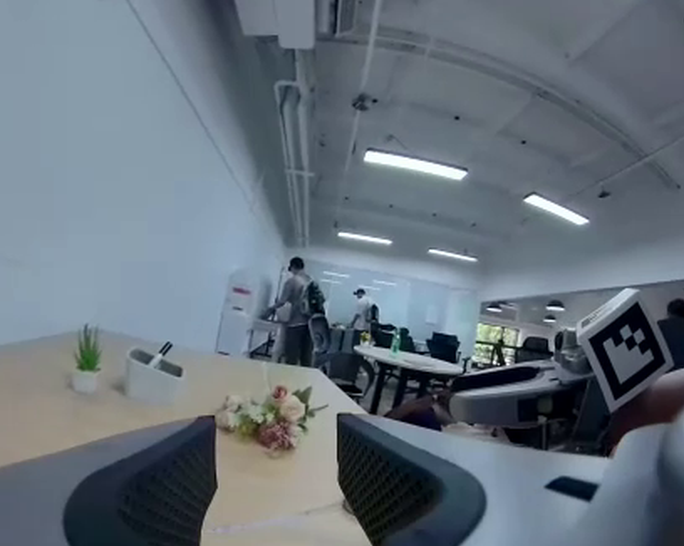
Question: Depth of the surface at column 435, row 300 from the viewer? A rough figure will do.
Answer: 204 inches.

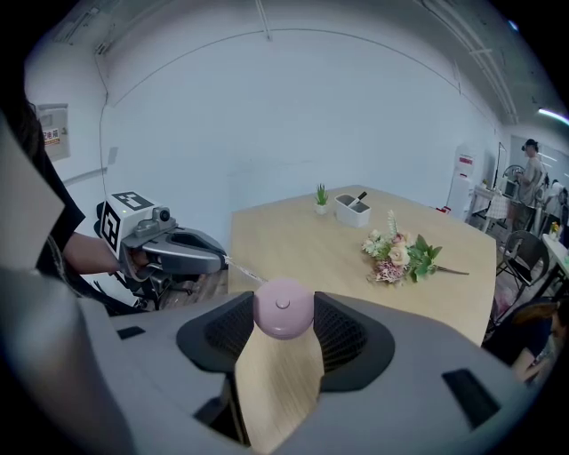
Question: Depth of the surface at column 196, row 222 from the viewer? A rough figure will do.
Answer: 44 inches.

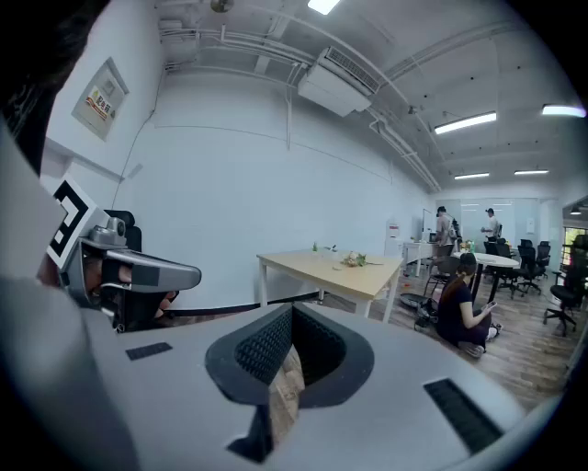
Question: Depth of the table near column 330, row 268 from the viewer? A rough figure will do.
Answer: 35 inches.

